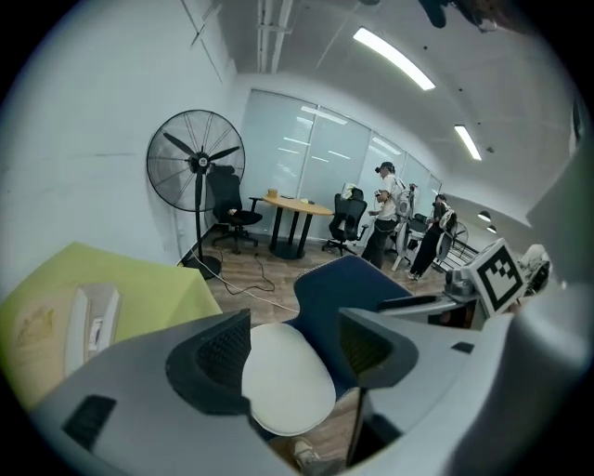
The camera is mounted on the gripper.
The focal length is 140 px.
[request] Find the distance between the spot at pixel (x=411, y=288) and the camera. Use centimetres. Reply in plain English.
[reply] From the viewpoint of this photo, the spot at pixel (x=411, y=288) is 194 cm away.
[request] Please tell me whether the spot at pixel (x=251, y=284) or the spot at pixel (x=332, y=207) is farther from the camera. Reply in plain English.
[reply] Of the spot at pixel (x=251, y=284) and the spot at pixel (x=332, y=207), the more remote from the camera is the spot at pixel (x=332, y=207).
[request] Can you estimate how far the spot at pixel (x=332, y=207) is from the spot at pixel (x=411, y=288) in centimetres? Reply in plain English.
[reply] The distance separating the spot at pixel (x=411, y=288) and the spot at pixel (x=332, y=207) is roughly 213 cm.
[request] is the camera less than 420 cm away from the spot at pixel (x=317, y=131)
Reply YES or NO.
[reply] YES
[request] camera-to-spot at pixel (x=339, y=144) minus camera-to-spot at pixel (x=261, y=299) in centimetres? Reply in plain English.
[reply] The range offset of the spot at pixel (x=339, y=144) beyond the spot at pixel (x=261, y=299) is 110 cm.
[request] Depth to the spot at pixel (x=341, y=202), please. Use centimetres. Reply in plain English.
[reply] The range from the camera to the spot at pixel (x=341, y=202) is 229 cm.
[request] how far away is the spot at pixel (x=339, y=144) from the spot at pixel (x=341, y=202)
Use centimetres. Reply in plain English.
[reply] Going straight from the spot at pixel (x=341, y=202) to the spot at pixel (x=339, y=144) covers 122 cm.
